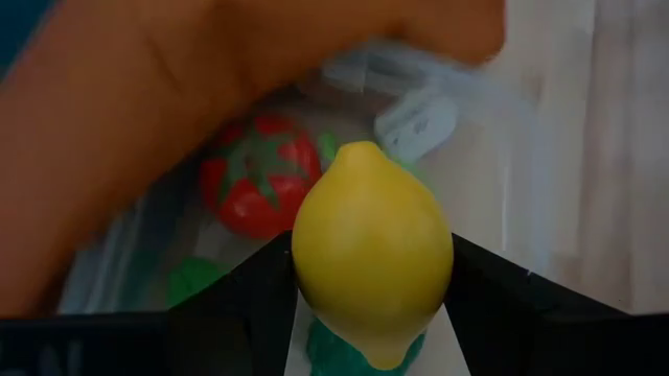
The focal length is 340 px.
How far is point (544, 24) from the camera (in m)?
0.27
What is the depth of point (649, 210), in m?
0.27
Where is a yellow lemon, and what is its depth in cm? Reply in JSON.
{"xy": [371, 251], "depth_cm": 7.8}
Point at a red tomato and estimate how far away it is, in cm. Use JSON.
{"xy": [256, 183], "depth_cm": 13.7}
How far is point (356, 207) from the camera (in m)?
0.08
